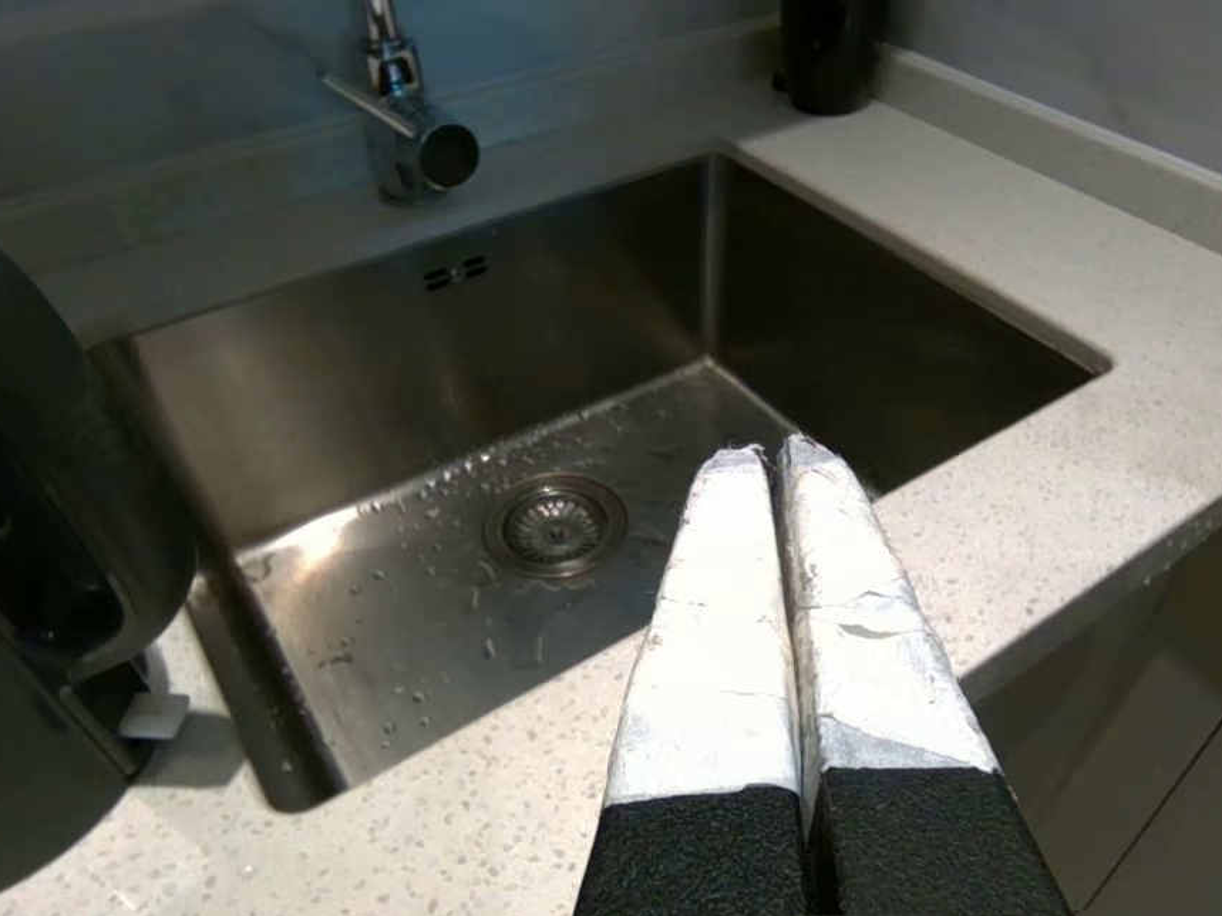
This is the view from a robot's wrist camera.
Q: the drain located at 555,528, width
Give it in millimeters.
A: 110 millimeters wide.
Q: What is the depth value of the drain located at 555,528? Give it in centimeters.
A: Estimated at 74.1 centimeters.
